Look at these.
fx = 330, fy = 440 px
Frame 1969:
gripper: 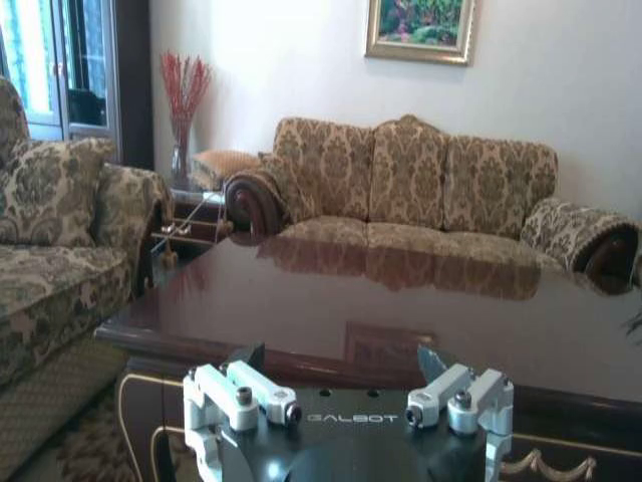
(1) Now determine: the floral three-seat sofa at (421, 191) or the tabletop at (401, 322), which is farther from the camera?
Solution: the floral three-seat sofa
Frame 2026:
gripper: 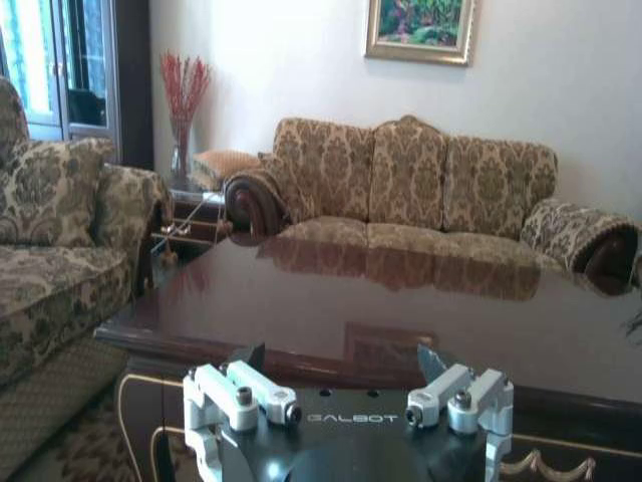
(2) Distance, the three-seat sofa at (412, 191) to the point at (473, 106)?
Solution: 2.5 ft
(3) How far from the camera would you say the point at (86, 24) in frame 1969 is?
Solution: 8.1 ft
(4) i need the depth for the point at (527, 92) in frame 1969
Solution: 8.2 ft
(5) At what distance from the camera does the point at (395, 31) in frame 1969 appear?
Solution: 8.4 ft
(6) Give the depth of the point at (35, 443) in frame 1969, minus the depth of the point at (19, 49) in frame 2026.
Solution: -4.9 ft
